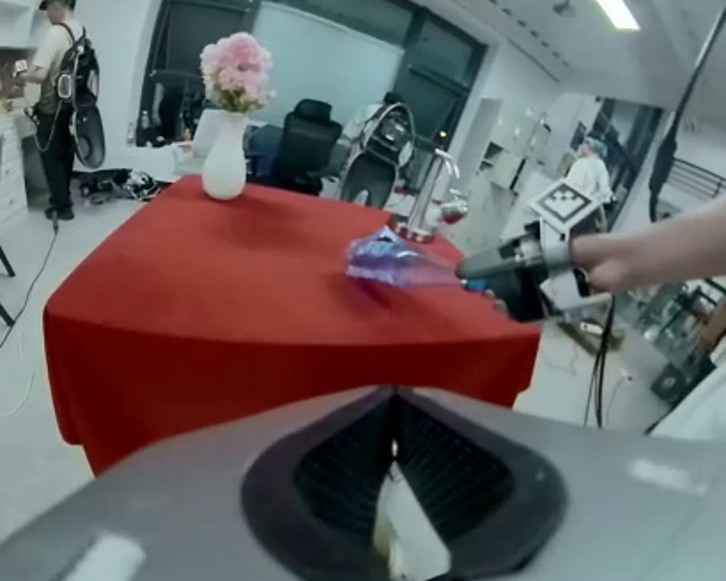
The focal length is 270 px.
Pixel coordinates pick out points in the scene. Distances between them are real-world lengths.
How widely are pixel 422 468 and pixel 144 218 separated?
56.9 cm

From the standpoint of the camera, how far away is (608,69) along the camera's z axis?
1.812 m

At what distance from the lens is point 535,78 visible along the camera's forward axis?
2.478 meters

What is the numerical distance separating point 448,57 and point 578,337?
349.5cm

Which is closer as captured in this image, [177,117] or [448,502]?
[448,502]

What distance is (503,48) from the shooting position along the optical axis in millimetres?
2206

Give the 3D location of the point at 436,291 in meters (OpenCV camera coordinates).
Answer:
(0.143, 0.003, 0.508)

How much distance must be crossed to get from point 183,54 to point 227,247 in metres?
3.039

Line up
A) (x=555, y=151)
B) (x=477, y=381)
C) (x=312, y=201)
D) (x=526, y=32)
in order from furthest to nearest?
(x=555, y=151), (x=526, y=32), (x=312, y=201), (x=477, y=381)

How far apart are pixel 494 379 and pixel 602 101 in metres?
5.700

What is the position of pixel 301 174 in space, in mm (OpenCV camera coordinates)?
(-506, -924, 2008)

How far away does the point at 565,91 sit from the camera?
8.258 feet

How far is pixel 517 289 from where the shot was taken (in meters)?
0.301

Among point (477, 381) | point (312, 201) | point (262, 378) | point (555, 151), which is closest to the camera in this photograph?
point (262, 378)

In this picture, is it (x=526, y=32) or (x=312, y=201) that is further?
(x=526, y=32)

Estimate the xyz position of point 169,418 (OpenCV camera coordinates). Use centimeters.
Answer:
(-27.6, 18.8, 32.8)

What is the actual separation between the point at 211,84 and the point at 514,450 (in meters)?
0.654

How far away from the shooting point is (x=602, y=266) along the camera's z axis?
225 millimetres

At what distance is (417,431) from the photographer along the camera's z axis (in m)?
0.100

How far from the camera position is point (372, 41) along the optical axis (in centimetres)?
217.5

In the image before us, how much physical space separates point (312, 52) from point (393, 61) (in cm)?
92.6

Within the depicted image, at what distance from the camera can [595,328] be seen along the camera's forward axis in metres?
2.105
